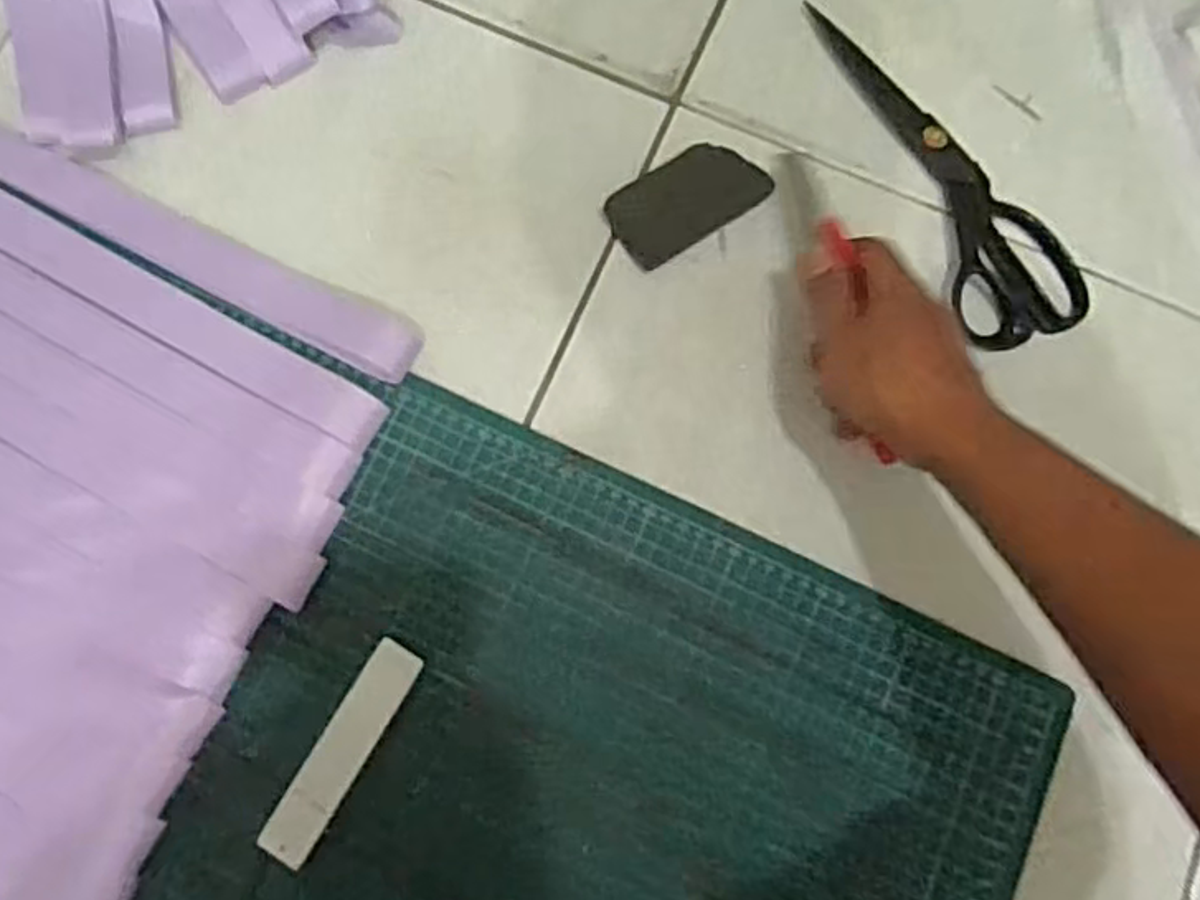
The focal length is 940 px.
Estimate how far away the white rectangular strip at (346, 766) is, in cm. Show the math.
Edges: (407, 648), (273, 862)
Actual size ~ 12.9 cm
Size in the image = sqrt((407 - 273)**2 + (862 - 648)**2) = 252 px
Distance from the camera = focal length * actual size / size in the image = 940 * 12.9 / 252 = 48.1 cm
